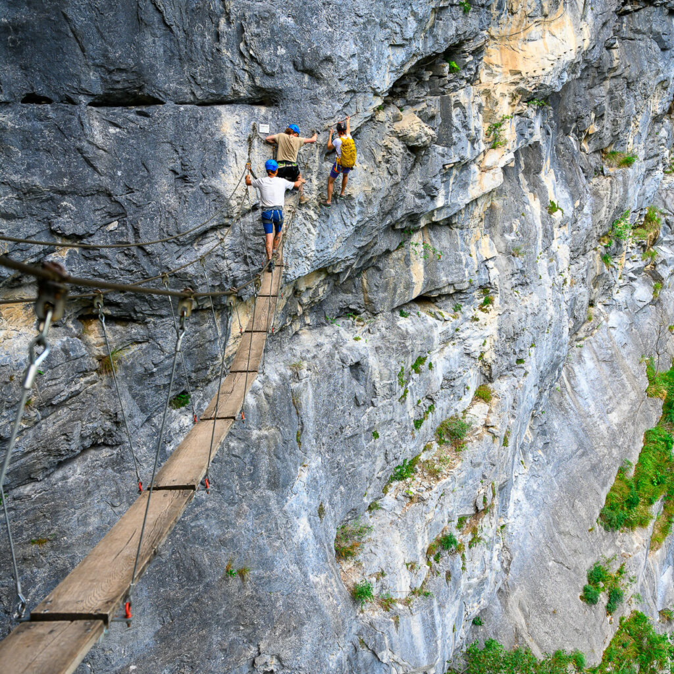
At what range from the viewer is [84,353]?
6.11 metres

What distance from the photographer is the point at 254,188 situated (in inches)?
276

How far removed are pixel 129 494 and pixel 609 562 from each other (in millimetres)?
13787

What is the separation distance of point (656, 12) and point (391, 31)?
12.7 meters

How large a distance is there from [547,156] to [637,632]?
1306 cm

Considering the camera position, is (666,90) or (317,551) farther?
(666,90)

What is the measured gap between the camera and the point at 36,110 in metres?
5.59

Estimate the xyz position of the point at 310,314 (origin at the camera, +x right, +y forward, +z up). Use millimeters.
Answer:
(-458, 9273, 390)

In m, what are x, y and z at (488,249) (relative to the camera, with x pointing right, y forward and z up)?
(3.45, 12.26, 2.00)

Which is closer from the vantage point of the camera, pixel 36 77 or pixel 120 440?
pixel 36 77

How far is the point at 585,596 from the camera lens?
45.5 feet

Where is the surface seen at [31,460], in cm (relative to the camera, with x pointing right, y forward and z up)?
(-330, 582, -133)

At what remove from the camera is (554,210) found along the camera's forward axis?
14172mm

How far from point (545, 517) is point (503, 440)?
3.68 m

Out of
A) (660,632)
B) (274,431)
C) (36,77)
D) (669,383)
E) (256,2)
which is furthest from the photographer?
(669,383)

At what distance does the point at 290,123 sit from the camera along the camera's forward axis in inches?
283

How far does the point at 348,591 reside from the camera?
8.62 metres

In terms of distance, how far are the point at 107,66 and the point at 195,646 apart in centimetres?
679

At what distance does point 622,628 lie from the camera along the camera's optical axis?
48.1 ft

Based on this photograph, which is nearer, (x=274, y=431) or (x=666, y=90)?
(x=274, y=431)

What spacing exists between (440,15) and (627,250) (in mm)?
14794

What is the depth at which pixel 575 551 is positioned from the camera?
1425 centimetres

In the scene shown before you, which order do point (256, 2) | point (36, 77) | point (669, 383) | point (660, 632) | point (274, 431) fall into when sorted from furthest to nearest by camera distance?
point (669, 383)
point (660, 632)
point (274, 431)
point (256, 2)
point (36, 77)
